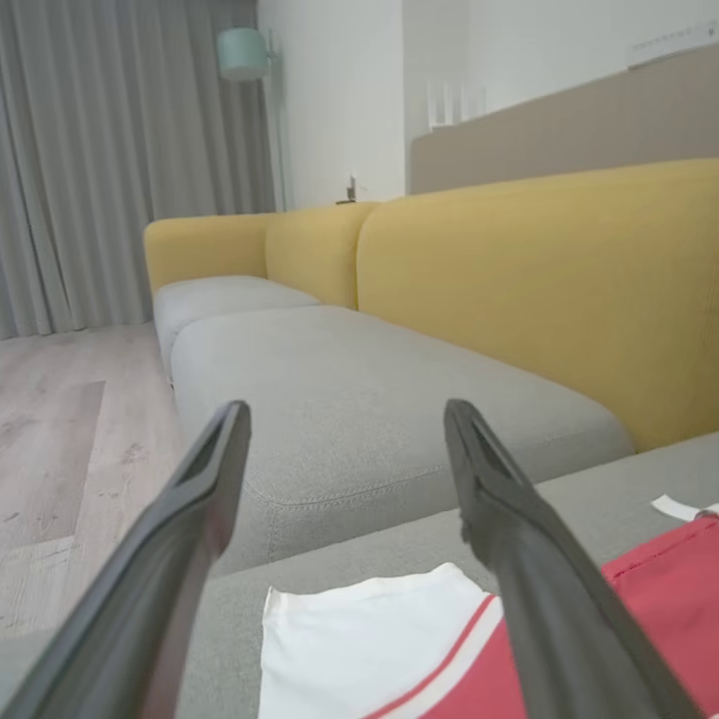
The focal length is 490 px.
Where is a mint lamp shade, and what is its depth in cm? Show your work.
Position in the image: (241, 43)
Edge pixels: (218, 54), (268, 54)
Span in the image = 268 - 218 = 50 px
Actual span ≈ 28.0 cm
Distance from the camera = focal length * actual span / span in the image = 490 * 28.0 / 50 = 274.4 cm
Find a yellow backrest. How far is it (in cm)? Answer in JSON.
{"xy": [631, 278], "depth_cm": 69.4}
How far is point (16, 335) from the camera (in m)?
3.075
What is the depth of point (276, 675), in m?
0.261
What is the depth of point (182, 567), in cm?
6.9
